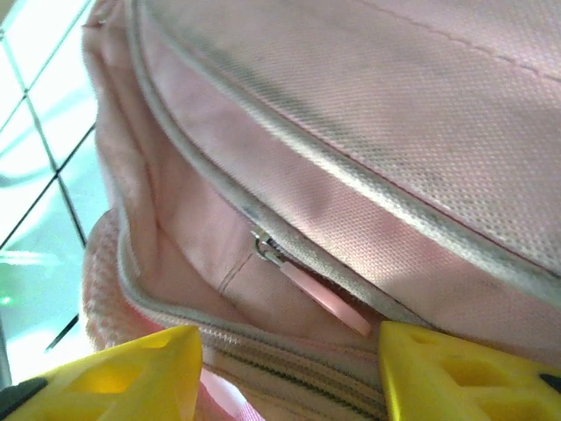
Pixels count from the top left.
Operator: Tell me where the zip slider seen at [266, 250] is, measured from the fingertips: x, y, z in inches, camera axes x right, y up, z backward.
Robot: (-0.3, 0.9, -0.5)
